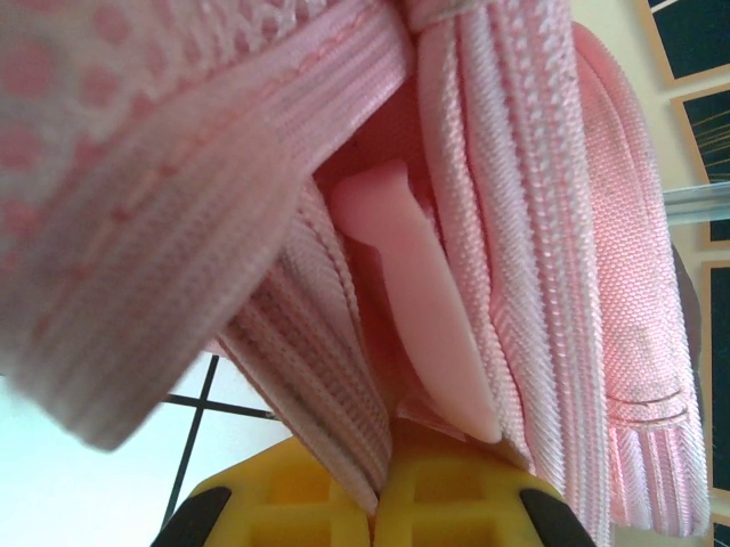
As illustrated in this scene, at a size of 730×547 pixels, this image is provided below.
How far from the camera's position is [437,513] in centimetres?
5.9

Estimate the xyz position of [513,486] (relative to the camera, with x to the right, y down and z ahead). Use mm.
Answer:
(22, 30, 65)

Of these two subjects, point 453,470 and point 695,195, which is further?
point 695,195

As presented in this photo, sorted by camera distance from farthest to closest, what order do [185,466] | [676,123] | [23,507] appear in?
1. [676,123]
2. [185,466]
3. [23,507]

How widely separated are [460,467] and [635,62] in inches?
22.64

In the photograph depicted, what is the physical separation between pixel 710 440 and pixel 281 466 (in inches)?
29.43

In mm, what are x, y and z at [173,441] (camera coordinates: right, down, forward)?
(-86, 76, 205)

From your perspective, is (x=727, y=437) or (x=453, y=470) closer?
(x=453, y=470)

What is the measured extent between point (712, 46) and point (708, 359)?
0.420 metres

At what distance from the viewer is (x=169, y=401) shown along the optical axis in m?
0.204

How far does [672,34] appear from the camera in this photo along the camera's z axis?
454 mm

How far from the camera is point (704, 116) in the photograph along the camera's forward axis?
1.806 feet

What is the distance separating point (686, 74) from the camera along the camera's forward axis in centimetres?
49.7

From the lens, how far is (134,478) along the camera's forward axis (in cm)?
19.2

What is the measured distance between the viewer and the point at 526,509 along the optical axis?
0.194 feet

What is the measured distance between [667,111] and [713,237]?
0.826ft

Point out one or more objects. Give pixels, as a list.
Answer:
- bag (342, 377)

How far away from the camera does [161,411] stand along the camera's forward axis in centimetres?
20.1
